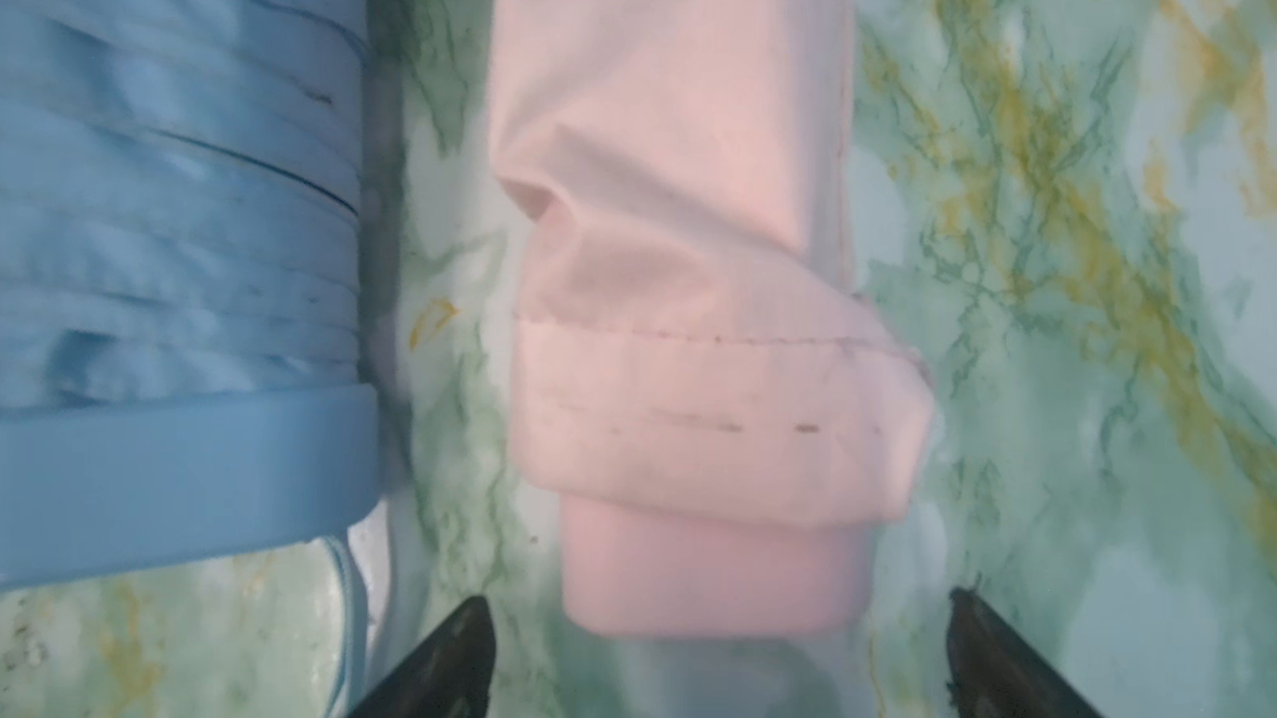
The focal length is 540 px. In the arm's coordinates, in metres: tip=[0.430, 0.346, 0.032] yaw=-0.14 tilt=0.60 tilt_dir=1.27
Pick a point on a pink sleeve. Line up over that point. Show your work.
Pink sleeve: pixel (721, 404)
Spot straight below the gripper: (699, 591)
Offset right in the image ≈ -0.001 m
Offset up in the image ≈ 0.037 m
Image right, in the arm's axes = (cos(yaw), sin(yaw)) = (cos(-0.14), sin(-0.14)) = (0.990, -0.140)
Image up, in the arm's axes = (-sin(yaw), cos(yaw)) = (0.140, 0.990)
Move = offset right × image right + offset up × image up = -0.001 × (0.990, -0.140) + 0.037 × (0.140, 0.990) = (0.004, 0.037) m
Target = tip + move = (0.430, 0.346) + (0.004, 0.037) = (0.434, 0.383) m
Distance to move = √(0.004² + 0.037²) = 0.037 m
Lined up before moving (within 0.02 m)? 0.037 ≥ 0.02, so no
